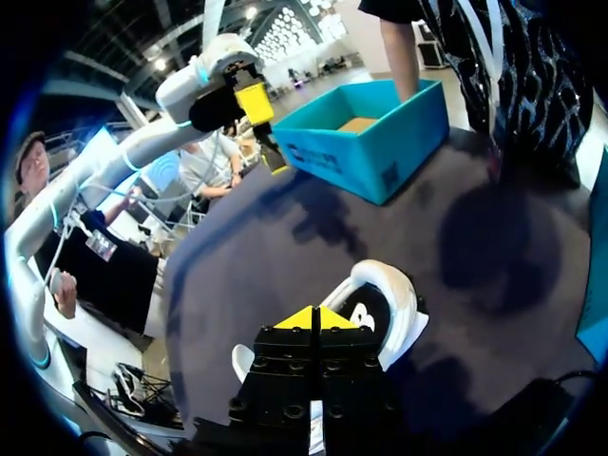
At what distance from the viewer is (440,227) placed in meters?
0.259

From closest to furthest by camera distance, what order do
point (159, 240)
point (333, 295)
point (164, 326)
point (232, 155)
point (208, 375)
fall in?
point (333, 295), point (208, 375), point (164, 326), point (232, 155), point (159, 240)

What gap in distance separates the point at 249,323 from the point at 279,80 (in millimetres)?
7382

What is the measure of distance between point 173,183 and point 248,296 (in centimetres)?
276.2

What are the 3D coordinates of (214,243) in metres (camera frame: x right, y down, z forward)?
(-0.311, 0.030, 0.547)

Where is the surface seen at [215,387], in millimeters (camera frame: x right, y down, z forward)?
(-190, 285, 252)

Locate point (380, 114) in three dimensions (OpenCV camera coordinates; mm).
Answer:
(192, -363, 510)

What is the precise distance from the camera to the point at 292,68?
505.7 cm

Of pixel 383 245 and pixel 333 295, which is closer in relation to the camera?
pixel 333 295

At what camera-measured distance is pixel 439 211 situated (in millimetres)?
275

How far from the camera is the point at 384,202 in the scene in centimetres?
33.9

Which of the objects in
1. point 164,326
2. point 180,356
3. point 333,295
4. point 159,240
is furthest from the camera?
point 159,240

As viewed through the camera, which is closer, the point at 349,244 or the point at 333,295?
the point at 333,295

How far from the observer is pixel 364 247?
305mm

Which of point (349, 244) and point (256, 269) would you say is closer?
point (349, 244)

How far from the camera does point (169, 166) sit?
2238 mm

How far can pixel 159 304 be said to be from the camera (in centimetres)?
53.3

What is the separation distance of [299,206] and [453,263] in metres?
0.331

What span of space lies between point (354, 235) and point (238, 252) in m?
0.284

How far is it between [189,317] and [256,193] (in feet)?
1.371

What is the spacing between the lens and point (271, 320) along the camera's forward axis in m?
0.299

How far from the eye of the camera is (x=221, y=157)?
56.04 inches

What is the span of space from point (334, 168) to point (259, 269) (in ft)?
0.809
